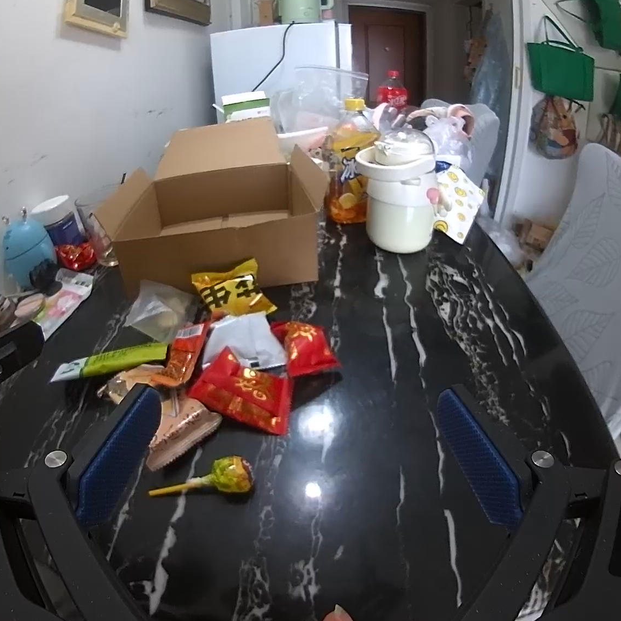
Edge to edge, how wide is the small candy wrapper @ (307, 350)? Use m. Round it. Approximately 0.04 meters.
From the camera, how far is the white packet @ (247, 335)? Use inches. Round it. Approximately 12 inches.
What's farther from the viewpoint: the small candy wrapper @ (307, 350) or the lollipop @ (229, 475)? The small candy wrapper.
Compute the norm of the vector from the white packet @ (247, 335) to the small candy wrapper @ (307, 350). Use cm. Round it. Approximately 6 centimeters.
